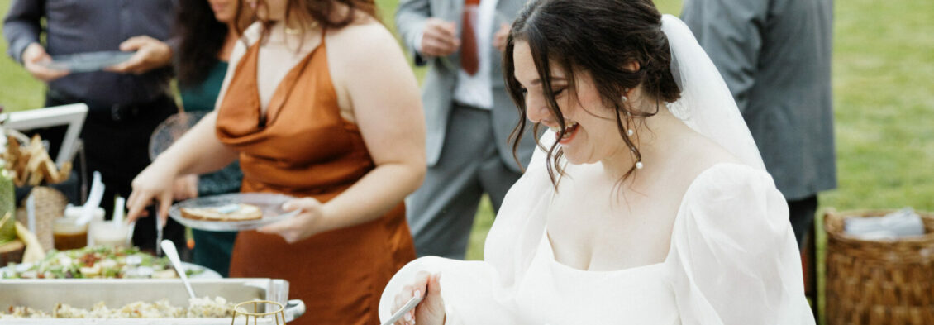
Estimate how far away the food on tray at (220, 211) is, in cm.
253.1
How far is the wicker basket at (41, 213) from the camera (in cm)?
289.1
